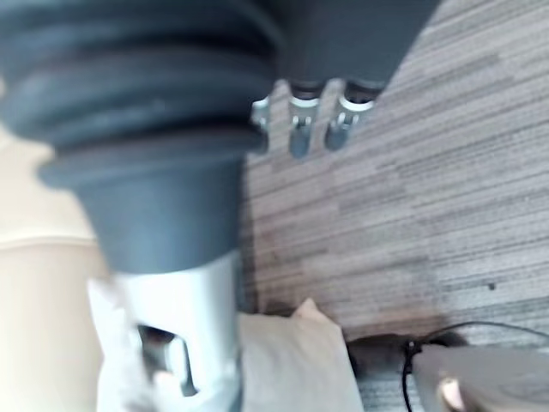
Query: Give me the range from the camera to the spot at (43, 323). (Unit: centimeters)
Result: 25.8
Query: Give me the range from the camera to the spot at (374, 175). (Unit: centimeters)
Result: 55.7
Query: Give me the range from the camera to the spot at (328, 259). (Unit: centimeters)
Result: 52.6
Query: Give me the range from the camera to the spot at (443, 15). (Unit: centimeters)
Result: 64.9
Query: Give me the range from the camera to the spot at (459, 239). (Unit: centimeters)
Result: 44.2
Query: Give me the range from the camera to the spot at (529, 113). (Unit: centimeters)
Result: 46.9
